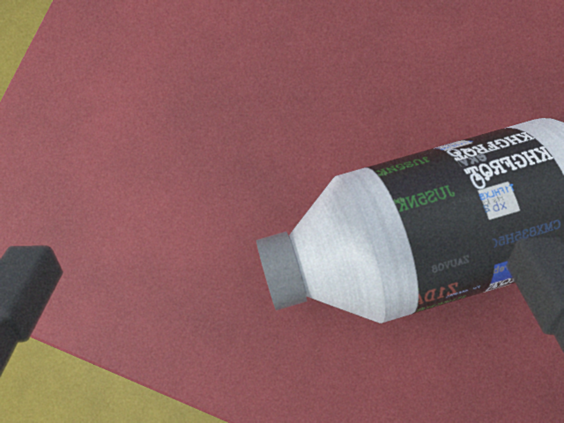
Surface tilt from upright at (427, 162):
40°
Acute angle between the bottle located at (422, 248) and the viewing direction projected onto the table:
70°
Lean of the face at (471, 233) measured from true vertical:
77°
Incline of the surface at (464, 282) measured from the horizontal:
47°
